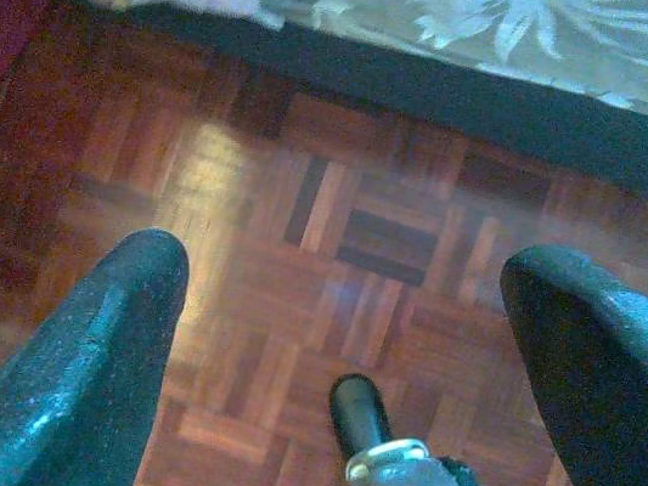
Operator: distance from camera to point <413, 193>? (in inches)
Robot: Around 26.6 inches
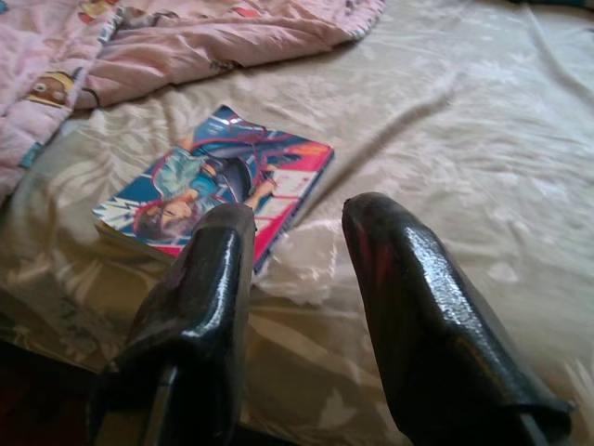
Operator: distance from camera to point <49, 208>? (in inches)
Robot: Around 13.7 inches
